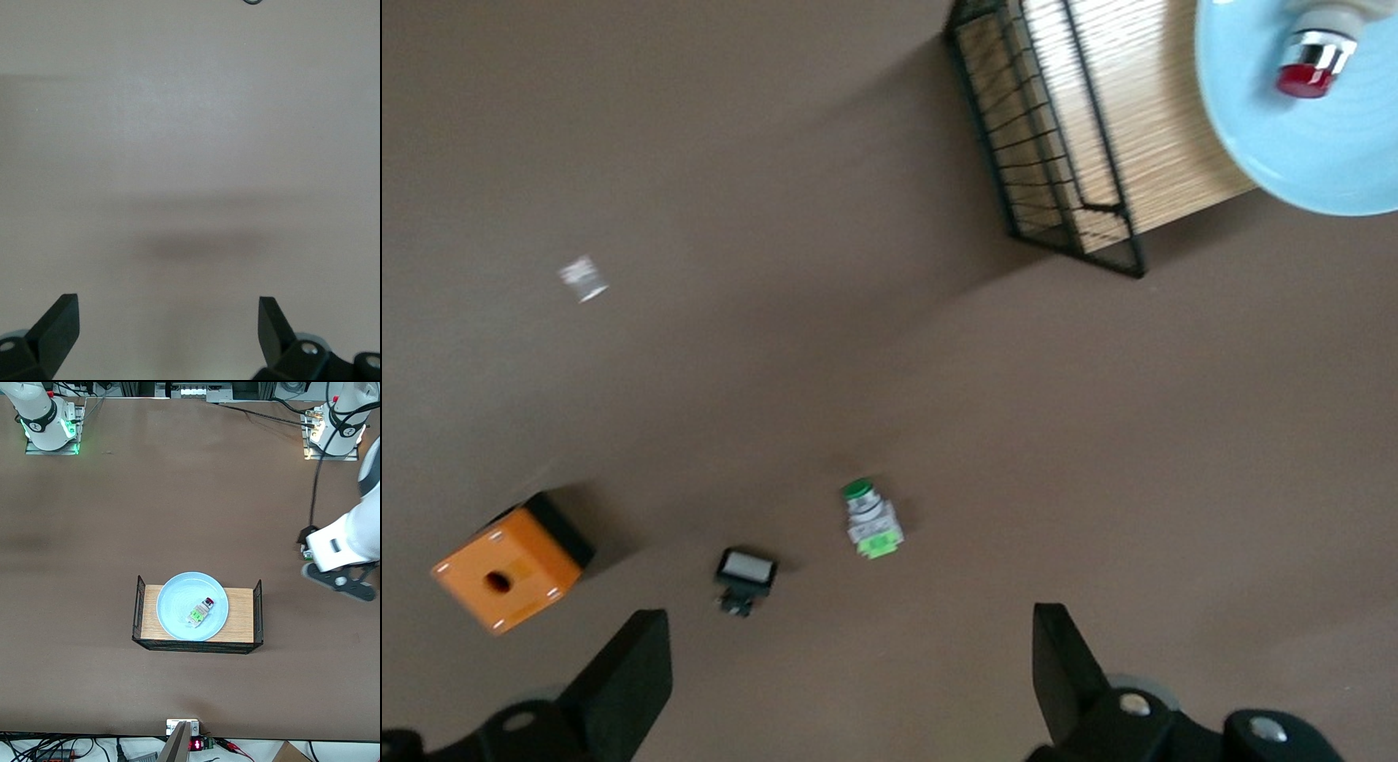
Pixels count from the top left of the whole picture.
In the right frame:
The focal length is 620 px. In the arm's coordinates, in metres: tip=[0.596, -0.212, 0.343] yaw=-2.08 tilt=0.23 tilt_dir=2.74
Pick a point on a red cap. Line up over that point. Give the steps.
Red cap: at (1305, 72)
Spot straight below the gripper: (871, 326)
Gap right in the picture ≈ 0.211 m
Gap up in the picture ≈ 0.158 m
Picture right, in the arm's axes = (cos(yaw), sin(yaw)) = (cos(-2.08), sin(-2.08)) = (-0.487, -0.873)
Picture up, in the arm's axes = (-sin(yaw), cos(yaw)) = (0.873, -0.487)
Move = gap right × picture right + gap up × picture up = 0.211 × (-0.487, -0.873) + 0.158 × (0.873, -0.487) = (0.035, -0.261) m
Target = tip + move = (0.596, -0.212) + (0.035, -0.261) = (0.631, -0.473) m
Length of the move = √(0.035² + (-0.261)²) = 0.263 m
Lined up before the move (within 0.02 m)? 0.263 ≥ 0.02, so no
